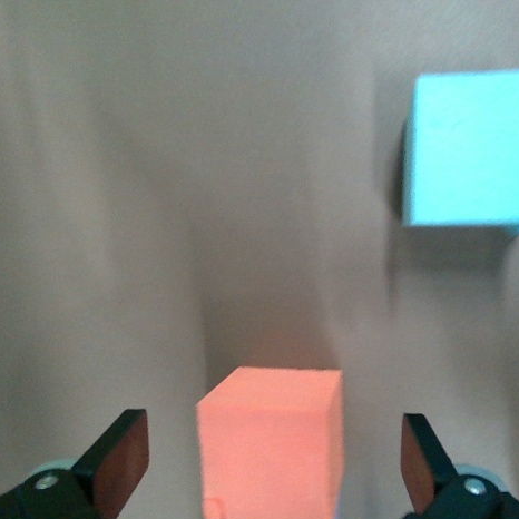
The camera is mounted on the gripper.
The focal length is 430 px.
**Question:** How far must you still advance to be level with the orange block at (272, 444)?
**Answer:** 31 mm

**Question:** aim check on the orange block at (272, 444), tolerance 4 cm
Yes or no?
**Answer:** yes

